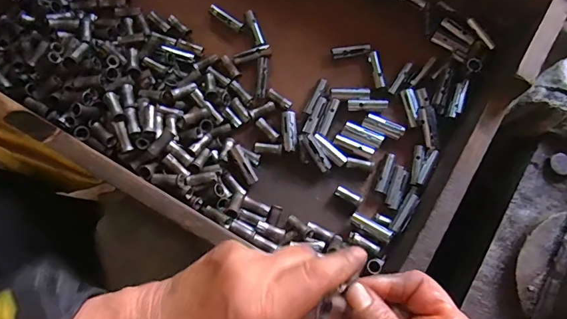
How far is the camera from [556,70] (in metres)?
0.375

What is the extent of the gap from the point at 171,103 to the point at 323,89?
0.139m

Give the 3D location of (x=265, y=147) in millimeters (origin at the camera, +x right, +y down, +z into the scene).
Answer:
(-16, -11, 376)

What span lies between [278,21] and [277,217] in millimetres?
196

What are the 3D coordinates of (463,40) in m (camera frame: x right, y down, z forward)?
(0.176, -0.116, 0.406)

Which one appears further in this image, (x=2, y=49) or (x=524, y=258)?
(x=2, y=49)

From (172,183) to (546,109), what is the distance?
1.067 feet

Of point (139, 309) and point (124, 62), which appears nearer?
point (139, 309)

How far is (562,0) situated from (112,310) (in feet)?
1.336

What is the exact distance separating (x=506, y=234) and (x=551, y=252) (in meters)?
0.033

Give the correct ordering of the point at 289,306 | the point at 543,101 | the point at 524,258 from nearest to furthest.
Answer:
the point at 289,306 < the point at 524,258 < the point at 543,101

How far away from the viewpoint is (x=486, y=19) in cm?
40.0

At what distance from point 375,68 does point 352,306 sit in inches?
9.14

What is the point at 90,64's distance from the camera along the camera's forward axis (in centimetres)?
35.8

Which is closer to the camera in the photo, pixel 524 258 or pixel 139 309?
pixel 139 309

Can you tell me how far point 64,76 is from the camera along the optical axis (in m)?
0.352

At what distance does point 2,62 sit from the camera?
1.208 ft

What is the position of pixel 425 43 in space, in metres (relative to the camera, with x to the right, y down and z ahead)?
(0.139, -0.114, 0.407)

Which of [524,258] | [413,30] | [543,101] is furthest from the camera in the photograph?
[413,30]

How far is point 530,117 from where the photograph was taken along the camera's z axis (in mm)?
372

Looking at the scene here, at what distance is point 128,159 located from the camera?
0.350 m

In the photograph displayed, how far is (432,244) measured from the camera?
319mm

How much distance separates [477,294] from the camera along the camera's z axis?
1.083 feet
